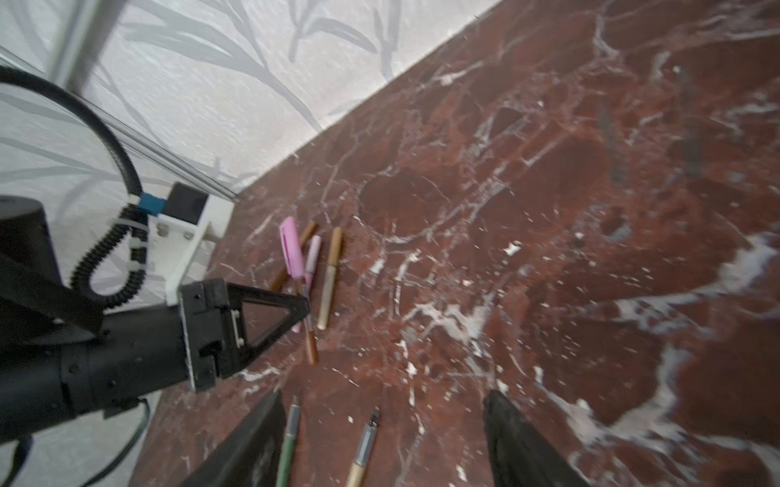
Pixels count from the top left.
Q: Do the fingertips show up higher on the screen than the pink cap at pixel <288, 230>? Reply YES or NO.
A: NO.
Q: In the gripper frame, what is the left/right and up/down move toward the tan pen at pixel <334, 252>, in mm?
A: 61mm to the left, then 98mm down.
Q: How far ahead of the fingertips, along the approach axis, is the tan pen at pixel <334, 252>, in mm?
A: Around 287mm.
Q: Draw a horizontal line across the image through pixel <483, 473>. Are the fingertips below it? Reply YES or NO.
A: NO.
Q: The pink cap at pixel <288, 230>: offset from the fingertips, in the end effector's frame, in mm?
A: 89mm to the left, then 25mm down, then 194mm forward.
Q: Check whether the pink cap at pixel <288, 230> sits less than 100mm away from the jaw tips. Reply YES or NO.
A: NO.
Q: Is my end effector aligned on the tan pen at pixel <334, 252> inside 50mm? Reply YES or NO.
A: NO.
